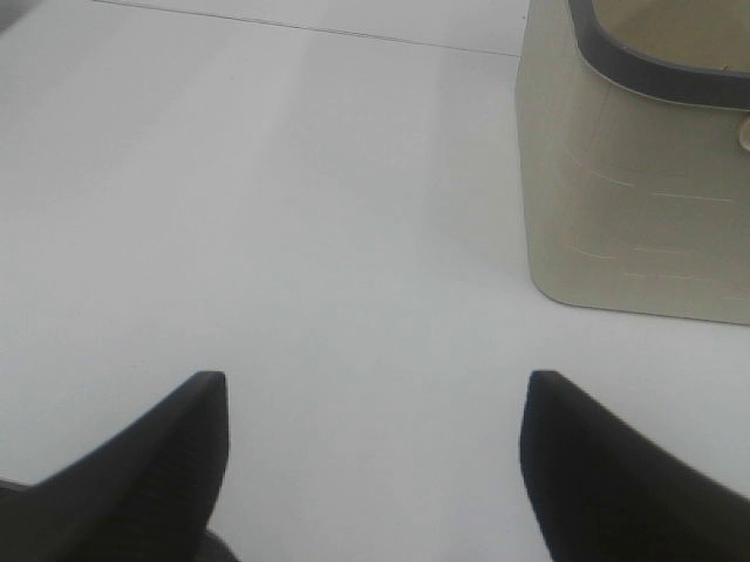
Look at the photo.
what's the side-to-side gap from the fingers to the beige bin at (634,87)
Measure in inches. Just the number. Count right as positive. +5.4
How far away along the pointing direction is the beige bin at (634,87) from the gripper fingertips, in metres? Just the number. 0.210
